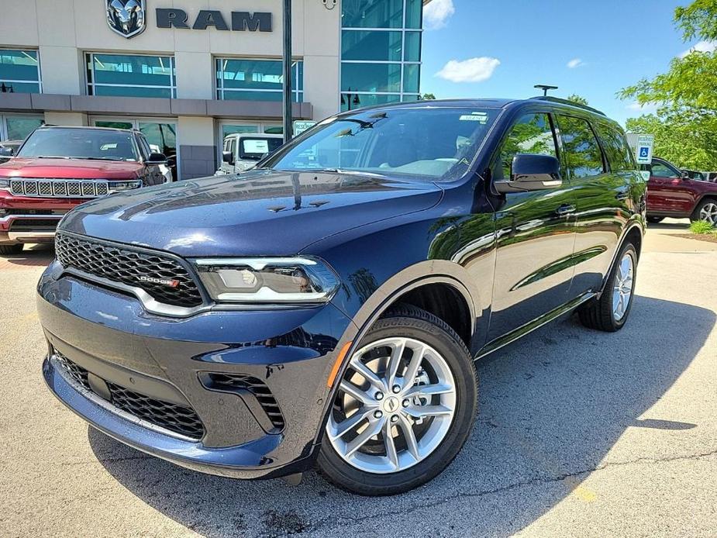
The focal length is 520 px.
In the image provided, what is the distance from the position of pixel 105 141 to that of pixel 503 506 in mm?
7581

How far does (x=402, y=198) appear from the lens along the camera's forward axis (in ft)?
7.56

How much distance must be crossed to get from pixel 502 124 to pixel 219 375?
2059 millimetres

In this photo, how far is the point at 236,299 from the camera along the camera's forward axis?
1.81 meters

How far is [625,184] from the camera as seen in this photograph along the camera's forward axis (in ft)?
14.3

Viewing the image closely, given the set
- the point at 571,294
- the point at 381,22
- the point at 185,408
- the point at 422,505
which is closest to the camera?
the point at 185,408

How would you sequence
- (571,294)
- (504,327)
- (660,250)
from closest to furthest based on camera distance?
(504,327), (571,294), (660,250)

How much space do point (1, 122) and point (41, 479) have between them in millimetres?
19826

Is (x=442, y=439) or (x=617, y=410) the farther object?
(x=617, y=410)

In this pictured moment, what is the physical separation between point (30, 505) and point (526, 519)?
2.05 m

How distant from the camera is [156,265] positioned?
187 cm

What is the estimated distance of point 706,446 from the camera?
2.79m

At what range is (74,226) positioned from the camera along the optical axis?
7.57ft

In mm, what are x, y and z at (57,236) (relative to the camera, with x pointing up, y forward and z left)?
(157, 2494, 1435)

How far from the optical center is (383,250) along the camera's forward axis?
2.02 meters

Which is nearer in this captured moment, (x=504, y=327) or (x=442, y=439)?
(x=442, y=439)

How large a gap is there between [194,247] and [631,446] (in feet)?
7.99

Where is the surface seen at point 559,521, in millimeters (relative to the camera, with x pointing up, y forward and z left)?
(-1041, 2156, -828)

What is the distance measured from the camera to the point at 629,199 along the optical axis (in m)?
4.42

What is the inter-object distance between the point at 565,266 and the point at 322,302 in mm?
2199

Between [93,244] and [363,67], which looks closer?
[93,244]

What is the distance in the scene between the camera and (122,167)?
6824 millimetres

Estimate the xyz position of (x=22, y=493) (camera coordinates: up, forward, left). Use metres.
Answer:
(-0.96, 2.22, 1.43)
